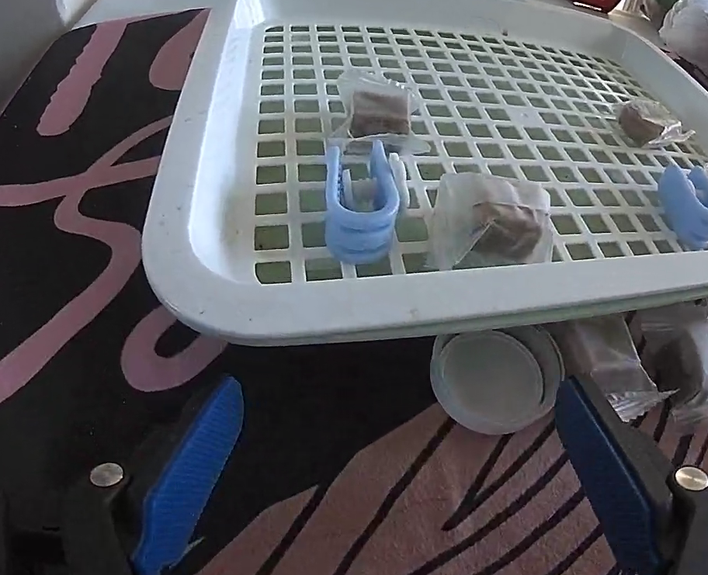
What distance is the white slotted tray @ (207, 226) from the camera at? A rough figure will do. 14 cm
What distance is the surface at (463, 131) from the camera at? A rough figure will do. 21 cm
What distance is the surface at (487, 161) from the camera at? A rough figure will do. 19 cm
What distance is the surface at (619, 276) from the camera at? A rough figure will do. 12 cm
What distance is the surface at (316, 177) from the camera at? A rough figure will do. 18 cm
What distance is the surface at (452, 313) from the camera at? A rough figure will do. 11 cm
